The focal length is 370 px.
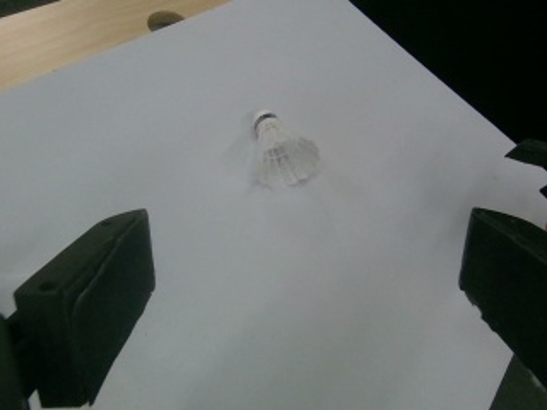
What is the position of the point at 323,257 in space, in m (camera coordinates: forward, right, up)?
(0.347, 0.047, -0.049)

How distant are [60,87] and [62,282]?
0.35 metres

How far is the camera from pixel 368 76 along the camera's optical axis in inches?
18.80

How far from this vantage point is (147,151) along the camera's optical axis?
34.1 centimetres

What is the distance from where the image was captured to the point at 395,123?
45.3 centimetres

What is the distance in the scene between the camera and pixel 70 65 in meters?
0.35

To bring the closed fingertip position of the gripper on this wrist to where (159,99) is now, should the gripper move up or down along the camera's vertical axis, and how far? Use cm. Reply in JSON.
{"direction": "up", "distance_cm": 11.2}

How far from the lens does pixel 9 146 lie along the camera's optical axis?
0.30 metres

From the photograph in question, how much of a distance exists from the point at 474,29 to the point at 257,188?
18.33 inches

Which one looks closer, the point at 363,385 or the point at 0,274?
the point at 0,274

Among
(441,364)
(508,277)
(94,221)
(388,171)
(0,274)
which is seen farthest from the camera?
(388,171)

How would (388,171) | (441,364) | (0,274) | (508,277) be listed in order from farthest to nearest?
(388,171)
(441,364)
(0,274)
(508,277)

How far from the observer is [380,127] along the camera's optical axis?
44.4cm

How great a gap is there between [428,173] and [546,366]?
0.39 meters

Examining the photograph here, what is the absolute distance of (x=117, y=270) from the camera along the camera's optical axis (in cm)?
7.5

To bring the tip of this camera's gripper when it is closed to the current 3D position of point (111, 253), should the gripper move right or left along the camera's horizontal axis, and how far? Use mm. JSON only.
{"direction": "left", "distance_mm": 41}

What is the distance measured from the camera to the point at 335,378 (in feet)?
0.99

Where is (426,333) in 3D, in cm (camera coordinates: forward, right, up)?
(34.3, 14.1, -11.9)

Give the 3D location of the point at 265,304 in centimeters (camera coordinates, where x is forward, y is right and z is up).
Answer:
(31.1, -0.7, -8.4)

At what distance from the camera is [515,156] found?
0.35 meters

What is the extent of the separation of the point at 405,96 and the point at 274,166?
0.742 feet

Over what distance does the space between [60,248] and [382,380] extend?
0.922 ft

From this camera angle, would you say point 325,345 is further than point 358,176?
No

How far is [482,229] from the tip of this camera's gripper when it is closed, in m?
0.05

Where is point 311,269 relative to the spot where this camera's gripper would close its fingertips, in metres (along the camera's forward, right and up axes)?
(0.225, 0.026, -0.051)

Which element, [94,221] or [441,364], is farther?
[441,364]

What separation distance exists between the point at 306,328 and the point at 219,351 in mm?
75
